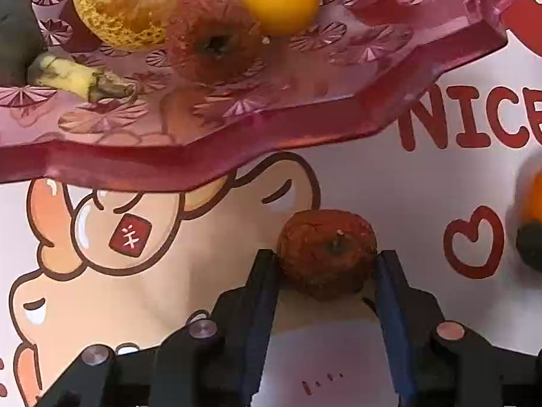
<question>If the camera were centred on the small shrivelled brown fruit at (324, 248) and should pan to centre the wrinkled dark red fruit at (212, 39), which pan direction would be an error, right or left?</question>
<answer>Right</answer>
<question>If I want a cropped picture showing the small shrivelled brown fruit at (324, 248) without the wrinkled dark red fruit at (212, 39), should I cut from the left or right side?</question>
<answer>Left</answer>
<question>Reading the picture as a north-up map, is the wrinkled dark red fruit at (212, 39) further north than the small shrivelled brown fruit at (324, 248)?</question>
<answer>Yes</answer>
<question>If each object's y is its pixel distance from the top edge of the image, which is nearer zero, the wrinkled dark red fruit at (212, 39) or the small shrivelled brown fruit at (324, 248)?</question>
<answer>The wrinkled dark red fruit</answer>
